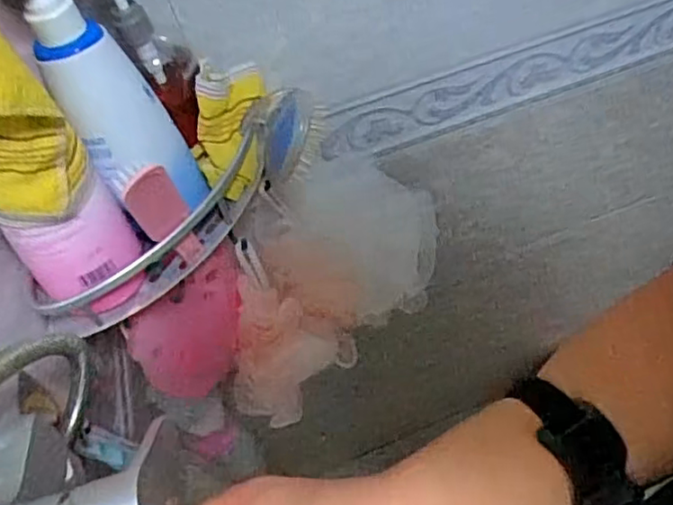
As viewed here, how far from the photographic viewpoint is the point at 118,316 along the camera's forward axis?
18.49 inches

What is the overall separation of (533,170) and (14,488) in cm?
64.9

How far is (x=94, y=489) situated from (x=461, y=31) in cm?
46.5

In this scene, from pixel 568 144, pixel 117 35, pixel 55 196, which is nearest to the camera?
pixel 55 196

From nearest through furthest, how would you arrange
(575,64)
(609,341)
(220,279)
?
(609,341), (220,279), (575,64)

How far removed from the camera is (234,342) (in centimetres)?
52.9

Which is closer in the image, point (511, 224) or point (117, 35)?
point (117, 35)

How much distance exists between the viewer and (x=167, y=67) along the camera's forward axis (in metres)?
0.475

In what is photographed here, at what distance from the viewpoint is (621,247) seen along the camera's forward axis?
943 mm

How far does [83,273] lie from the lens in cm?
43.8

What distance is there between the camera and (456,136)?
670mm

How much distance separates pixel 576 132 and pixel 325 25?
1.255 ft

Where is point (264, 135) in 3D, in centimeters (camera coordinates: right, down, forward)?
(-5.8, -9.6, 50.0)

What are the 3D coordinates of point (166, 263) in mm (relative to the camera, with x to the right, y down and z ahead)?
(-129, 7, 482)

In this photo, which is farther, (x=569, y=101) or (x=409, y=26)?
(x=569, y=101)

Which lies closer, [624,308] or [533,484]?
[533,484]

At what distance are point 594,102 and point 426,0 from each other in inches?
11.32

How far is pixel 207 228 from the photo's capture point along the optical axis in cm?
49.2

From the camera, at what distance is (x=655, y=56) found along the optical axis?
0.653m

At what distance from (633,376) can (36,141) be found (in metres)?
0.359

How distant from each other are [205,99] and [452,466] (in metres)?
0.324

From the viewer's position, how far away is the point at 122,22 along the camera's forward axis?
1.488 ft

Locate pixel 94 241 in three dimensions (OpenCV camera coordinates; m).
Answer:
(-0.164, -0.008, 0.433)
